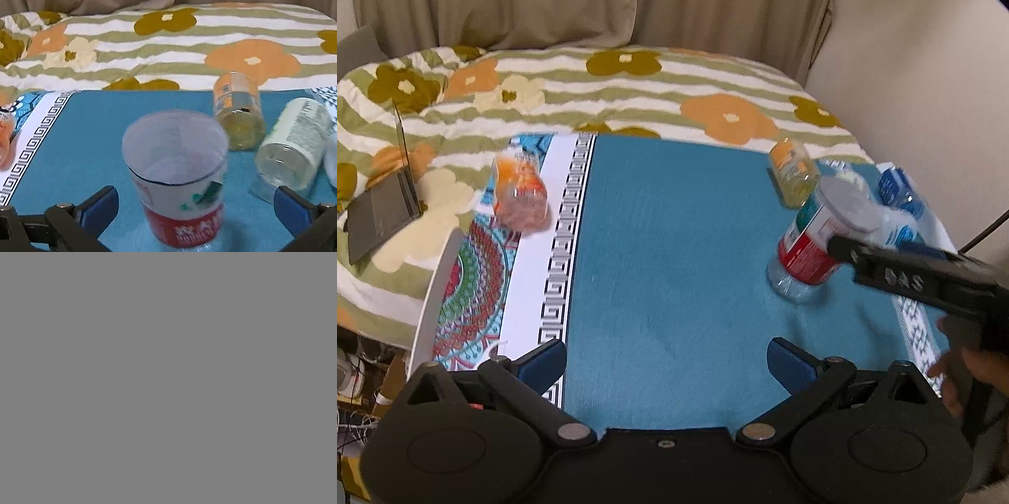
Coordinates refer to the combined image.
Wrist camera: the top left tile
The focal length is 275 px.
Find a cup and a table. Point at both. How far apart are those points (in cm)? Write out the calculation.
Cup: at (177, 188), depth ≈ 13.7 cm
Table: at (102, 120), depth ≈ 36.7 cm
Gap in the image plane ≈ 12.5 cm
Depth gap = 36.7 - 13.7 = 23.0 cm
Straight-line distance = sqrt(gap in the image plane^2 + depth gap^2) = sqrt(12.5^2 + 23.0^2) = 26.2 cm
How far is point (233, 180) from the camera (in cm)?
27.8
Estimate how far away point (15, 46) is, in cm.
105.4
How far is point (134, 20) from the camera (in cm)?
107.8
